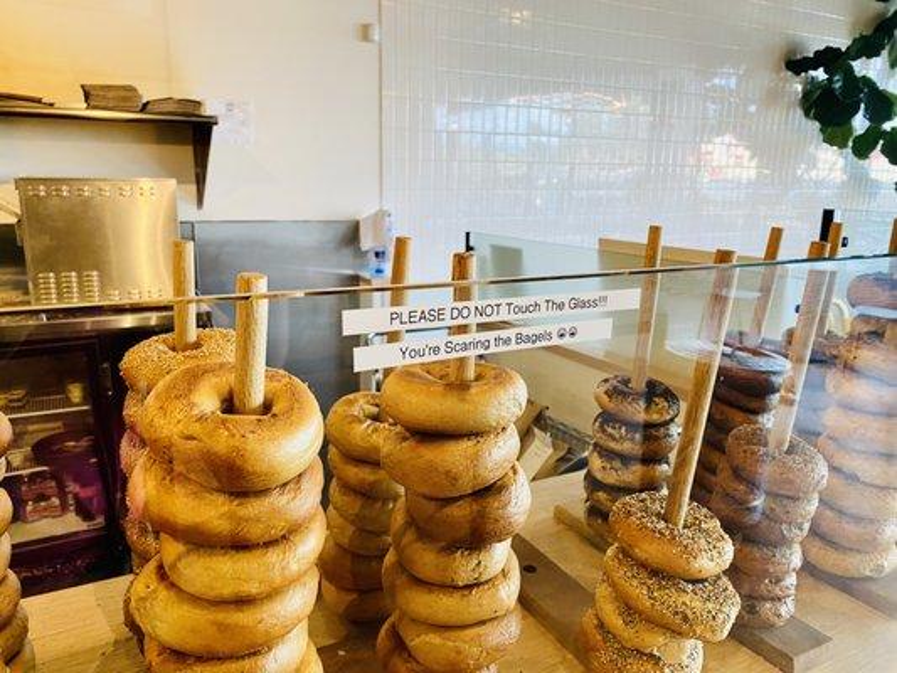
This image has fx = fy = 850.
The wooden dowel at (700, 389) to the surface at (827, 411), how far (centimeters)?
roughly 36.7 cm

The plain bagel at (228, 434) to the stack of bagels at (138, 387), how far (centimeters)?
roughly 15.8 cm

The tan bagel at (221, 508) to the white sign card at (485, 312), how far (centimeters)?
roughly 23.0 cm

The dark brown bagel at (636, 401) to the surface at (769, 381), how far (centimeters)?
roughly 14.2 cm

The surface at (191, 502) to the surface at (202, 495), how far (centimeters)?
roughly 0.9 cm

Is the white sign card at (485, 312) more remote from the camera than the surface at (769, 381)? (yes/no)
no

